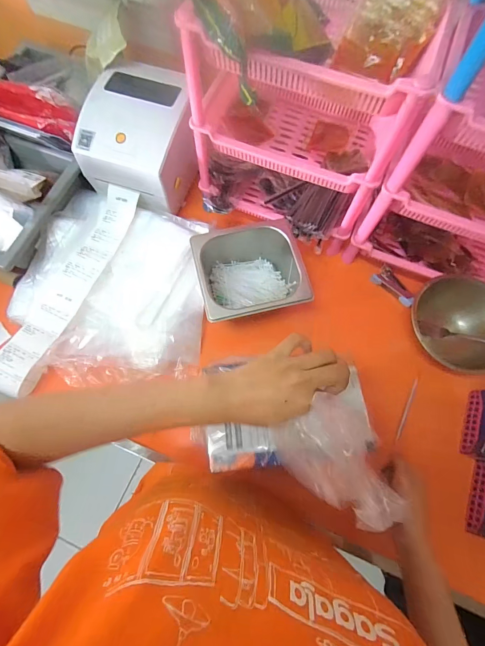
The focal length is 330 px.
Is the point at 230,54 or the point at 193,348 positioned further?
the point at 193,348

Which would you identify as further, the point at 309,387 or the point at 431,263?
the point at 431,263

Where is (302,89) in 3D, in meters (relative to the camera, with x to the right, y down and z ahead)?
(0.074, -0.286, 0.397)

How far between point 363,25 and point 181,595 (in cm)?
60.9

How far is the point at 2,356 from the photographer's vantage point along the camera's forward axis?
524mm

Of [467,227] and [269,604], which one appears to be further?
[467,227]

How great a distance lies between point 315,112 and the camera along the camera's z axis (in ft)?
1.932

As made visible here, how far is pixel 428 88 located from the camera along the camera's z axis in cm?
34.3

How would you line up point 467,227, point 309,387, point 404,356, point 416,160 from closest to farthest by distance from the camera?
point 309,387
point 416,160
point 467,227
point 404,356

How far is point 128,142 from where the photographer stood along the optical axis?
55.9 cm

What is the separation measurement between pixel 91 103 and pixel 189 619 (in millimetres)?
699

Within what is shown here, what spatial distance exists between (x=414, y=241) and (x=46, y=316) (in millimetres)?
708

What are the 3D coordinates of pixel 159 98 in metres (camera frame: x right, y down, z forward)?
(-0.170, -0.460, 0.662)

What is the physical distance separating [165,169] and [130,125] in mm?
91

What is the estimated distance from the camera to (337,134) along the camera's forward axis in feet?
1.843

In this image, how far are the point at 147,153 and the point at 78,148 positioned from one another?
118mm

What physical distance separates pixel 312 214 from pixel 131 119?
354 millimetres

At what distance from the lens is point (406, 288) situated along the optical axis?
0.624 m

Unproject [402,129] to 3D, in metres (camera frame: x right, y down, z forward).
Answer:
(0.193, -0.234, 0.393)

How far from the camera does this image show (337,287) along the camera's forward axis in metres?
0.718

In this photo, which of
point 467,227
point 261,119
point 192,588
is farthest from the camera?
point 261,119

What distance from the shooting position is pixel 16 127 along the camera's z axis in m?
0.597

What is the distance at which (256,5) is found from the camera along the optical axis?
356 millimetres
